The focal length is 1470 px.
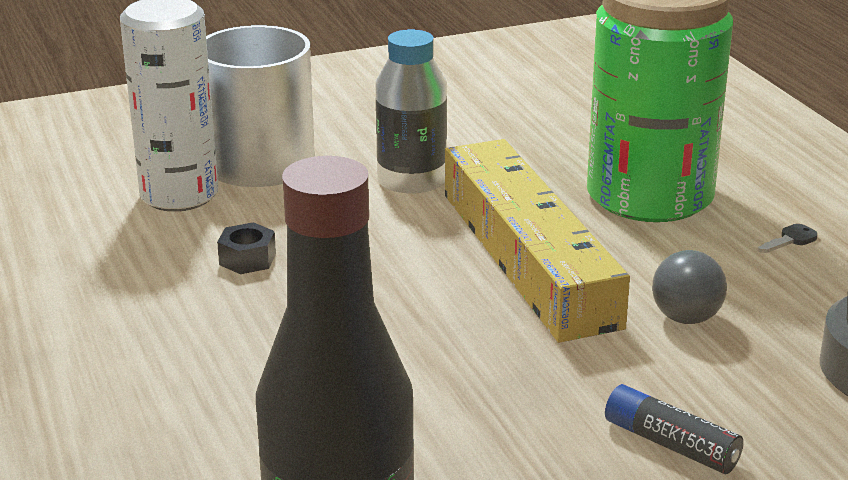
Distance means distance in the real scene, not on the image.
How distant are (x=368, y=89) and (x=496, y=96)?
0.332 ft

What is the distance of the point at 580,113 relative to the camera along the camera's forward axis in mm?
1112

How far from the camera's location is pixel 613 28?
2.986 feet

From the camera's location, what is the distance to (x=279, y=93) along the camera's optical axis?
979 mm

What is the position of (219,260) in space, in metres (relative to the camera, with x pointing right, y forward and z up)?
(-0.127, 0.913, -0.013)

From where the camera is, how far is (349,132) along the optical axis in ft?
3.557

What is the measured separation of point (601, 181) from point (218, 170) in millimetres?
263

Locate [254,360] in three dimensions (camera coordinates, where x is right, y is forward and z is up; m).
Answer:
(-0.095, 0.823, -0.068)

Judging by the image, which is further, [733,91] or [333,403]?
[733,91]

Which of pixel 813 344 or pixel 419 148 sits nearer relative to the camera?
pixel 813 344

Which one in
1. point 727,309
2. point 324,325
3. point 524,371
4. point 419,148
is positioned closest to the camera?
point 324,325

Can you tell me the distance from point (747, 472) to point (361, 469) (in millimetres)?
270

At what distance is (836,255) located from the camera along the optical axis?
36.34 inches

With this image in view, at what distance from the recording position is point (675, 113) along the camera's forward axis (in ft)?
3.009

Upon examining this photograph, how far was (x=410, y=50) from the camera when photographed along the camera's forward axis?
957 mm

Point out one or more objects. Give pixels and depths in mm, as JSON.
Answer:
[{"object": "bottle", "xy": [332, 343], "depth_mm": 525}, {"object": "nut", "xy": [246, 248], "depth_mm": 899}]

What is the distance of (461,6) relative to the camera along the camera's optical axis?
363.7 cm

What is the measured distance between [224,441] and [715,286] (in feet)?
0.948
